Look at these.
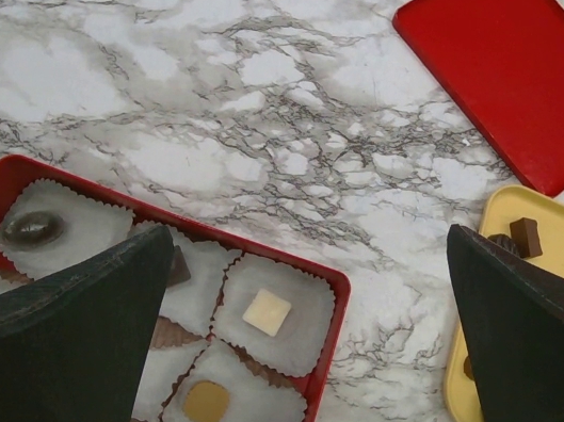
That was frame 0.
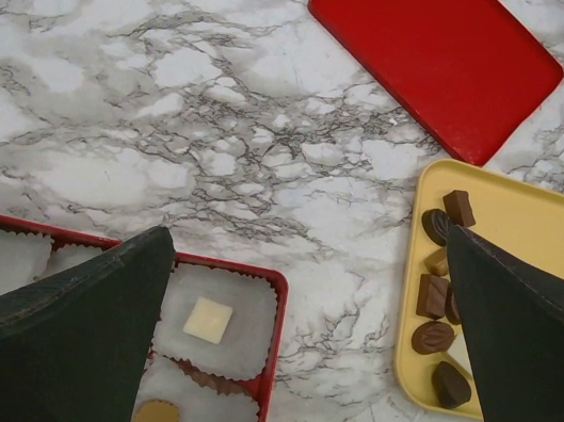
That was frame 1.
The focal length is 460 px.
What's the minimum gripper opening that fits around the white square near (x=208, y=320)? about 2.7 cm
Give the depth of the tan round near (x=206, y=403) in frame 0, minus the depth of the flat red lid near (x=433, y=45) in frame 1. -19.5 cm
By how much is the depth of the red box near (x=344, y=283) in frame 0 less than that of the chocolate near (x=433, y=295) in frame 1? 6.3 cm
